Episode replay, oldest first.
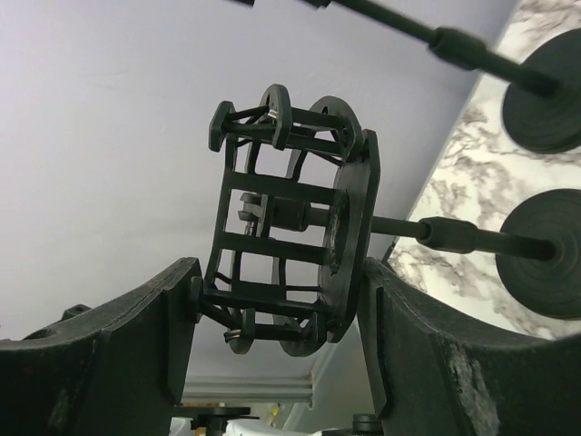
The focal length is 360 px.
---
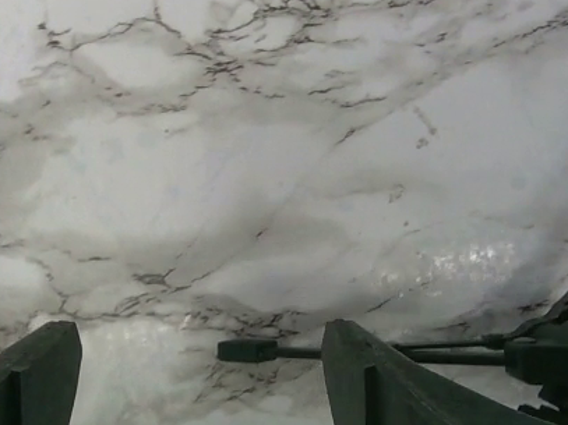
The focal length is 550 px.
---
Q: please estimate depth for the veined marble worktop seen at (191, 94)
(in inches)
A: 9.1 inches.
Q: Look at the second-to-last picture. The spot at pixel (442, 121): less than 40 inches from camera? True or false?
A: True.
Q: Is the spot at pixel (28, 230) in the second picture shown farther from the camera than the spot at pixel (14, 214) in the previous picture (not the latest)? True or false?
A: False.
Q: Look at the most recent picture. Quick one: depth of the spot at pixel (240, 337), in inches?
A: 8.6 inches.
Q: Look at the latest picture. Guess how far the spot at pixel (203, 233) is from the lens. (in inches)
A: 8.8 inches.
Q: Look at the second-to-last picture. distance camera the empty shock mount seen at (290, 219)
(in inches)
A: 7.9 inches.
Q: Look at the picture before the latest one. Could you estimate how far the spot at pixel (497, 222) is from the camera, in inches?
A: 14.4 inches.
